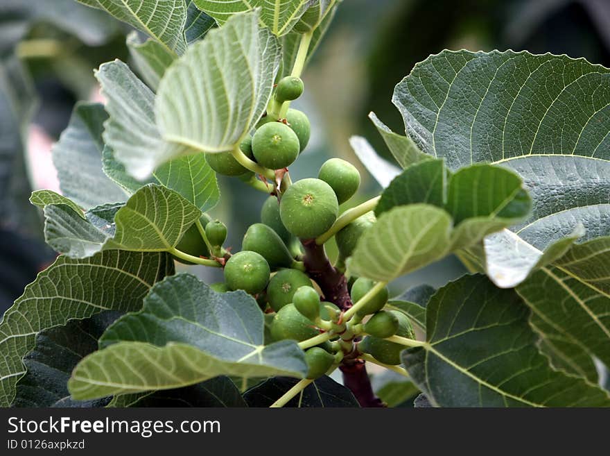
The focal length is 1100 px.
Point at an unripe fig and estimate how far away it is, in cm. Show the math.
Position in the image: (308, 208)
Edge pixels: (290, 232), (327, 184)
Apparent size = √((327 - 290)² + (232 - 184)²) = 61 px
True size ≈ 3.0 cm
Depth = focal length · true size / apparent size = 1100 · 3.0 / 61 = 54.1 cm
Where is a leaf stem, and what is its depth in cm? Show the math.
Position in the image: (298, 66)
Edge pixels: (281, 118), (310, 30)
Apparent size = √((310 - 281)² + (118 - 30)²) = 93 px
True size ≈ 4.9 cm
Depth = focal length · true size / apparent size = 1100 · 4.9 / 93 = 58.0 cm
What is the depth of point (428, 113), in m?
0.580
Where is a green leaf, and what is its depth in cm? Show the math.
Position in the image: (183, 343)
Edge pixels: (77, 366), (295, 343)
Apparent size = √((295 - 77)² + (366 - 343)²) = 219 px
True size ≈ 9.8 cm
Depth = focal length · true size / apparent size = 1100 · 9.8 / 219 = 49.2 cm
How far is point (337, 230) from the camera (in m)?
0.555
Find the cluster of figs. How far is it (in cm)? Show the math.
Position in the image: (285, 253)
Edge pixels: (258, 124), (341, 357)
Apparent size = √((341 - 258)² + (357 - 124)²) = 247 px
True size ≈ 12.3 cm
Depth = focal length · true size / apparent size = 1100 · 12.3 / 247 = 54.8 cm
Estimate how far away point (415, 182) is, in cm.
47.4
